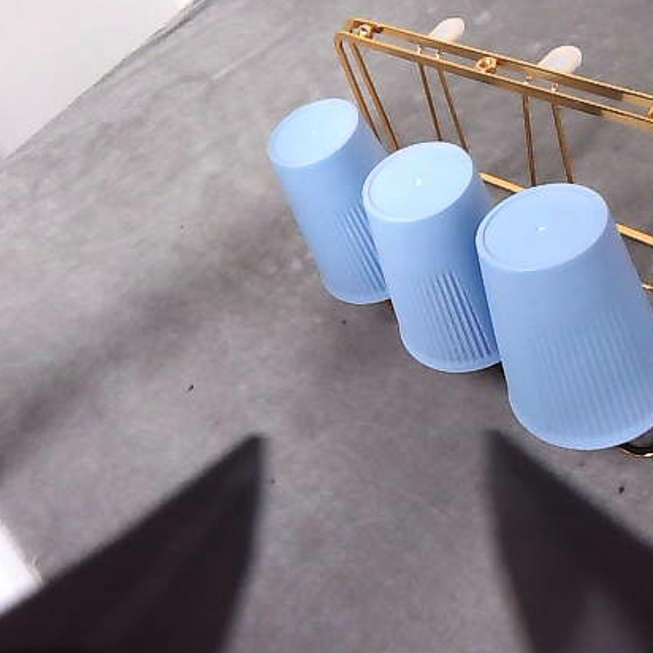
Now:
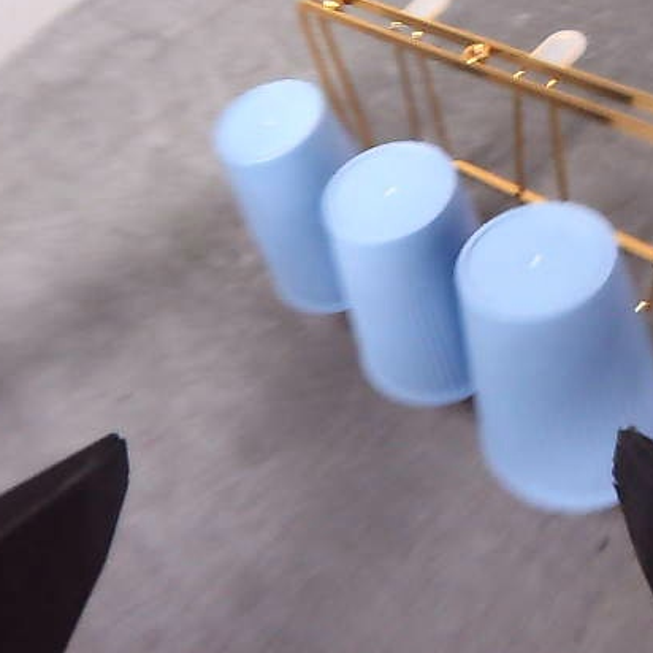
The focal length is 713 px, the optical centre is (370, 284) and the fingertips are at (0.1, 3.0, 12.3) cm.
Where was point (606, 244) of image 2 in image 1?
[600, 211]
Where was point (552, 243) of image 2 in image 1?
[556, 211]
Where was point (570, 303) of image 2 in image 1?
[571, 255]
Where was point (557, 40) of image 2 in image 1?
[558, 53]
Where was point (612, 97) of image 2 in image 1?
[604, 96]
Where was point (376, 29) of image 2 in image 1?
[402, 50]
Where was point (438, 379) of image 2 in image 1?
[468, 350]
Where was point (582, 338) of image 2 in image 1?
[583, 287]
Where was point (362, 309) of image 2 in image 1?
[399, 286]
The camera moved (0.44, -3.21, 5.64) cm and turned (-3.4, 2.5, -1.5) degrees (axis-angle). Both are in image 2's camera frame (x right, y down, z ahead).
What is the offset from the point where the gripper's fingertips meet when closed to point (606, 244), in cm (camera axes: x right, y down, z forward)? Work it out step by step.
Match in image 1: (600, 211)
Lens distortion: small
With the camera's turn undone = (600, 211) rotated by (3.4, -2.5, 1.5) degrees = (570, 175)
Shift in y = 175 - 244 = -69 px
Pixels from centre = 175 - 284 = -109 px
Depth = (focal length * move down - pixels from centre * move ahead) / shift = (713 * (-3.21) - (-109) * 5.64) / (-69) = (-2288.73 - (-614.76)) / (-69) = -1673.97 / (-69) = 24.3 cm
Right of the camera = (x - centre x) * depth / focal length = (606 - 370) * 24.3 / 713 = 8.0 cm
Down from the camera = (y - centre y) * depth / focal length = (244 - 284) * 24.3 / 713 = -1.4 cm
Offset = (right, down, depth) - fingertips = (8.0, -1.4, 24.3) - (0.1, 3.0, 12.3) = (7.9, -4.4, 12.0) cm
Is that point where the fingertips would close? no
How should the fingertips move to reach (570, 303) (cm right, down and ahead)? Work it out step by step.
Match in image 1: (571, 255)
Lens distortion: small
With the camera's turn undone = (571, 255) rotated by (3.4, -2.5, 1.5) degrees = (540, 218)
Shift in y = 218 - 303 = -85 px
Pixels from centre = 218 - 284 = -66 px
Depth = (focal length * move down - pixels from centre * move ahead) / shift = (713 * (-3.21) - (-66) * 5.64) / (-85) = (-2288.73 - (-372.24)) / (-85) = -1916.49 / (-85) = 22.5 cm
Right of the camera = (x - centre x) * depth / focal length = (570 - 370) * 22.5 / 713 = 6.3 cm
Down from the camera = (y - centre y) * depth / focal length = (303 - 284) * 22.5 / 713 = 0.6 cm
Offset = (right, down, depth) - fingertips = (6.3, 0.6, 22.5) - (0.1, 3.0, 12.3) = (6.2, -2.4, 10.2) cm
Is that point where the fingertips would close? no
